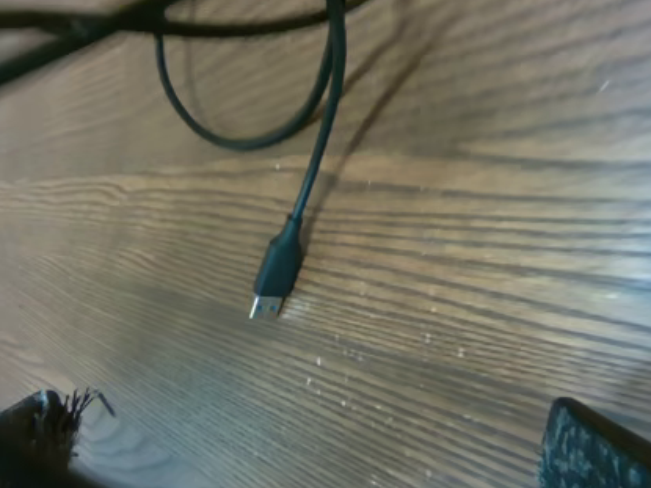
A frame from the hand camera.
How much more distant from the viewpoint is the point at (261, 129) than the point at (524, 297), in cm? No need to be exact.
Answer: approx. 9 cm
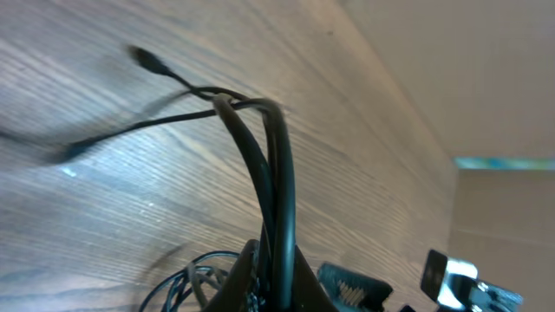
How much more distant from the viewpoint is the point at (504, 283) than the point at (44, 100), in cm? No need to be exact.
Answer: approx. 50 cm
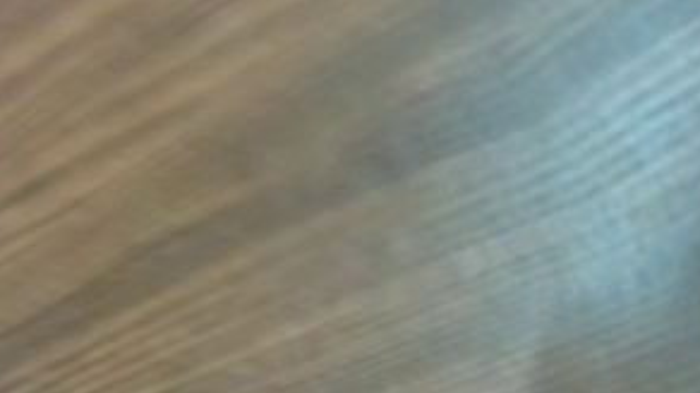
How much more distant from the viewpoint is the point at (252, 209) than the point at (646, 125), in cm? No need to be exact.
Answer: approx. 4 cm
